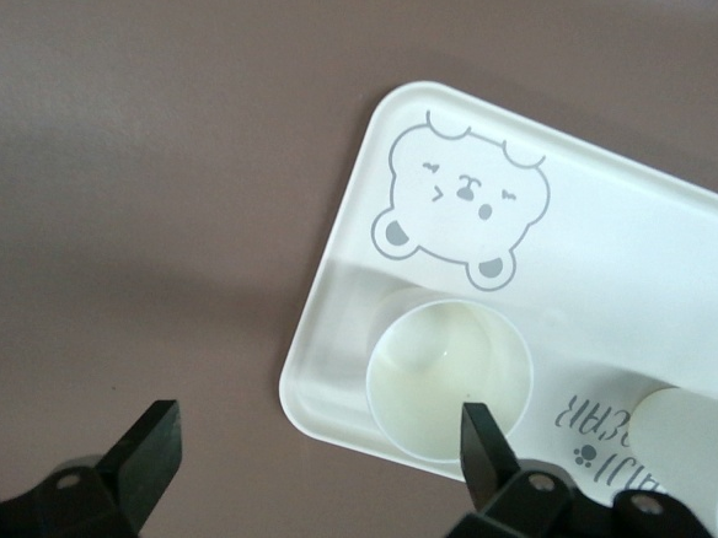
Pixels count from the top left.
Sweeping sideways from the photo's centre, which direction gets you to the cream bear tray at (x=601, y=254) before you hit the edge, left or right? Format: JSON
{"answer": "right"}

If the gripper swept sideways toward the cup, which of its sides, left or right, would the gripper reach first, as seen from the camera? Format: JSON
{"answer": "left"}

